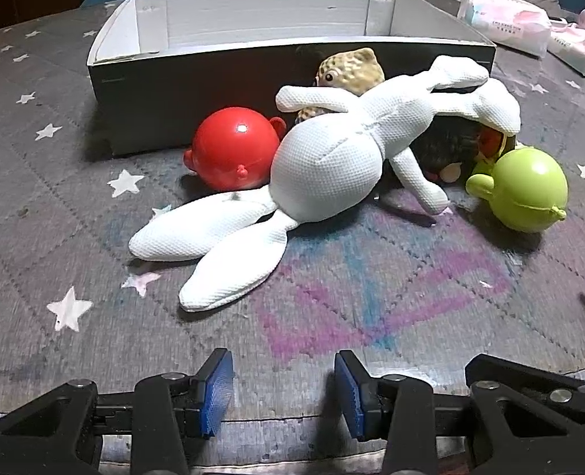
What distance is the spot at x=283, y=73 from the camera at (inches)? 10.0 inches.
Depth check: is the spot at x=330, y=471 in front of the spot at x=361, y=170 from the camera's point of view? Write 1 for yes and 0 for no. 1
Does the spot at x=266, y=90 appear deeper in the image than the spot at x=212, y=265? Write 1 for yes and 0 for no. 1
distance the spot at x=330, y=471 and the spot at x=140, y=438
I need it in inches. 3.9 inches.
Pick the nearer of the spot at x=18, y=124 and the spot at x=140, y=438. The spot at x=140, y=438.
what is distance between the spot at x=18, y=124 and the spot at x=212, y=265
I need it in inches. 10.5 inches.
